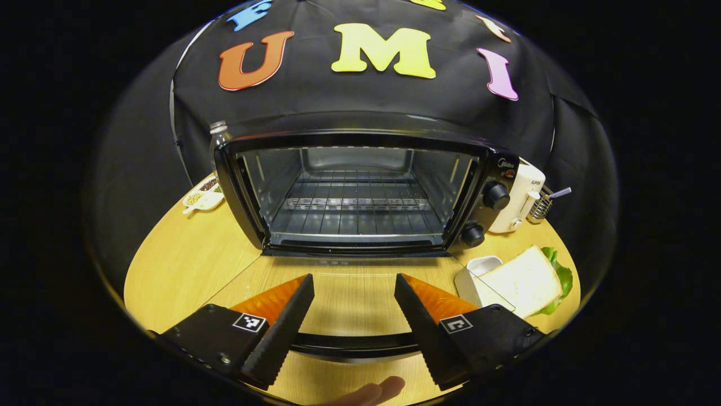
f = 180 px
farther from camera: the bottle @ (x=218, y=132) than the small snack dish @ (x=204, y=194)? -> No
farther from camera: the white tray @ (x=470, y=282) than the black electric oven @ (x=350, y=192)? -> No
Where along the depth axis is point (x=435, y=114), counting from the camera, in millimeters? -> Around 475 millimeters
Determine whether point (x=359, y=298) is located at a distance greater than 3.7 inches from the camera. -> Yes
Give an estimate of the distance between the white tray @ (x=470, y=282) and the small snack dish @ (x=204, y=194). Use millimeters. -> Around 577 millimeters
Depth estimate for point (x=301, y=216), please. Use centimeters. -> Around 27.5 centimeters
